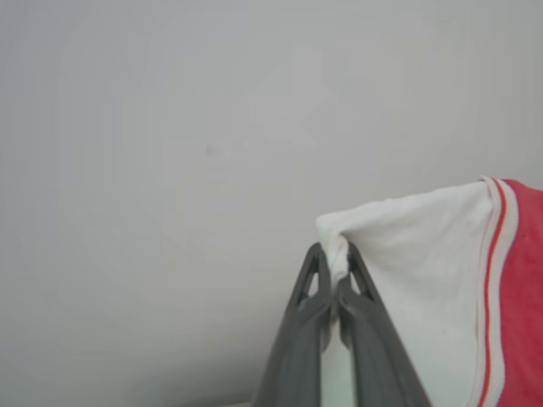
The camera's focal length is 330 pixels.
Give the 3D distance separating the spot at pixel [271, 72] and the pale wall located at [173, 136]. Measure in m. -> 0.126 metres
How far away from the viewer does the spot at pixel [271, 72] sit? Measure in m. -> 0.328 metres
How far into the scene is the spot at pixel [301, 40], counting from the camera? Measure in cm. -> 31.0 centimetres
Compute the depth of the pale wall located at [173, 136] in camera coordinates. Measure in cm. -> 37.6 centimetres
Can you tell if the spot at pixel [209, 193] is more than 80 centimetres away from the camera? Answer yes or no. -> No
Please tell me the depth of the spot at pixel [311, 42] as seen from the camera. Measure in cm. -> 31.0 centimetres
